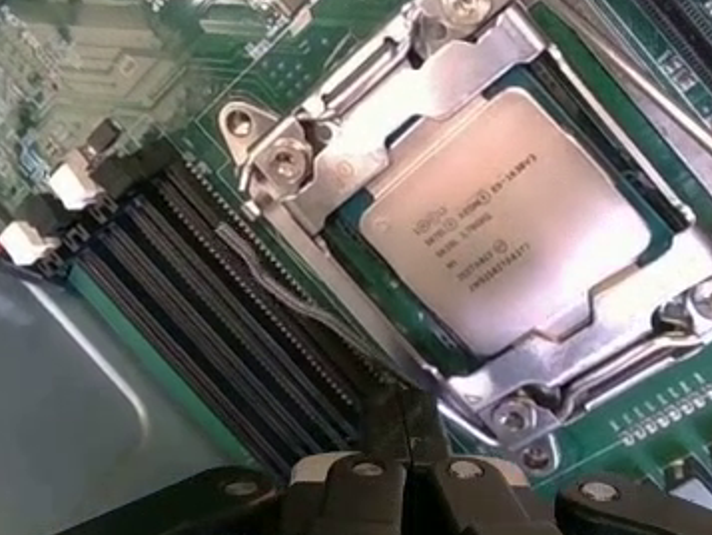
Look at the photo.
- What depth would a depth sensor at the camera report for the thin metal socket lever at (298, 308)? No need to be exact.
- Approx. 17 cm
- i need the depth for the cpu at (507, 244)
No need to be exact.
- Approx. 15 cm
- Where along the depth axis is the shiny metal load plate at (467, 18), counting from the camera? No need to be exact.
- Approx. 13 cm
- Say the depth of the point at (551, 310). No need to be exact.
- Approx. 15 cm
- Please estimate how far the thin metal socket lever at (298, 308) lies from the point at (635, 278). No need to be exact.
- Approx. 7 cm
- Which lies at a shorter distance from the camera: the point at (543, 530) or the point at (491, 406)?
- The point at (543, 530)
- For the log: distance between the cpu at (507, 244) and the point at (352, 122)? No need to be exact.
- Approx. 4 cm
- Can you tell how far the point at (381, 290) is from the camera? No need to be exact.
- Approx. 17 cm
